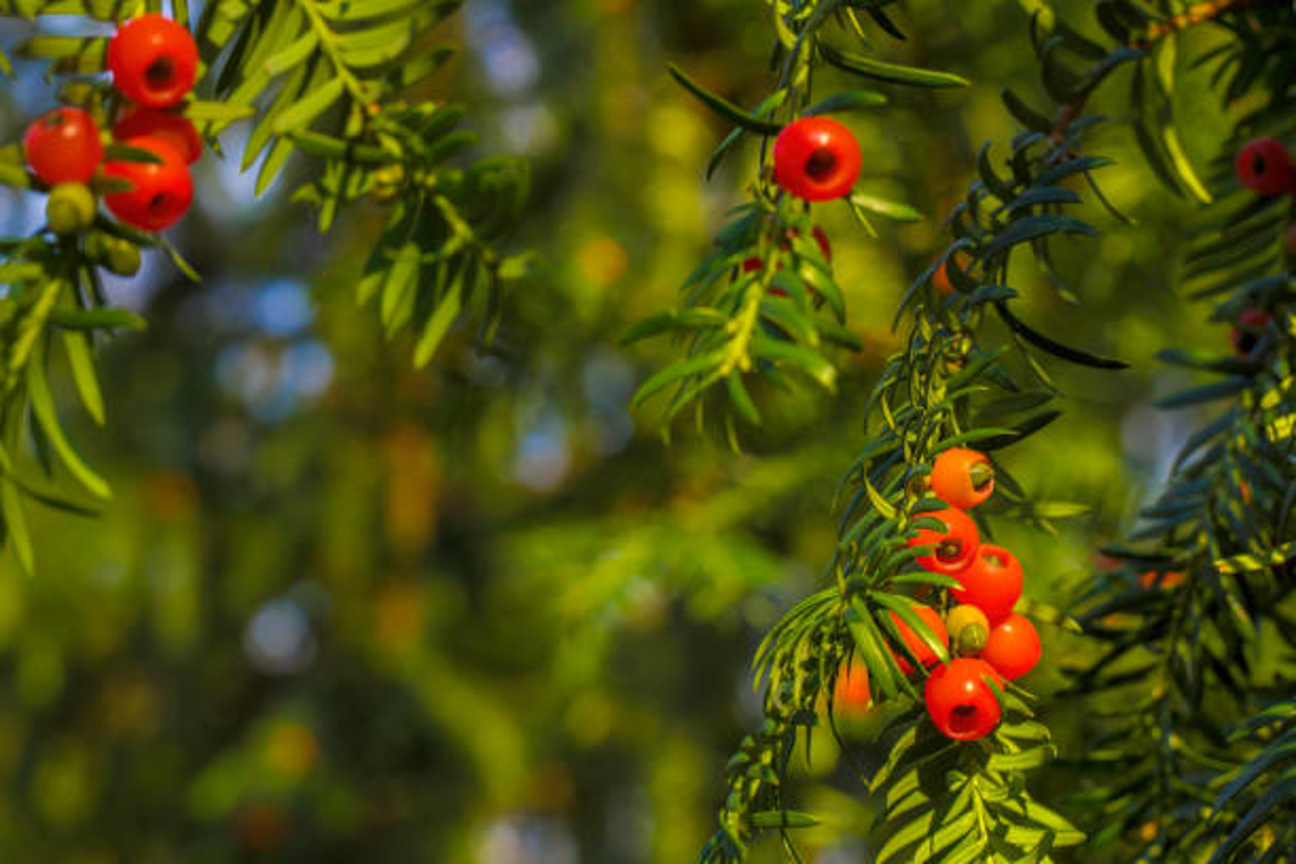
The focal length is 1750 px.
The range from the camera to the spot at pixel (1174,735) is 23.8 centimeters.
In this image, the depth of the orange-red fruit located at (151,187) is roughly 21.0 centimeters.
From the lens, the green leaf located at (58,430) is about 21.3 centimeters away.
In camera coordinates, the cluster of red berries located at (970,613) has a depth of 19.8 centimeters.
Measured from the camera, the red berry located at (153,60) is 20.3 centimeters away.
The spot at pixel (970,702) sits 19.0 centimeters from the camera.
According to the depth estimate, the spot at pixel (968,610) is 19.8 centimeters from the camera.
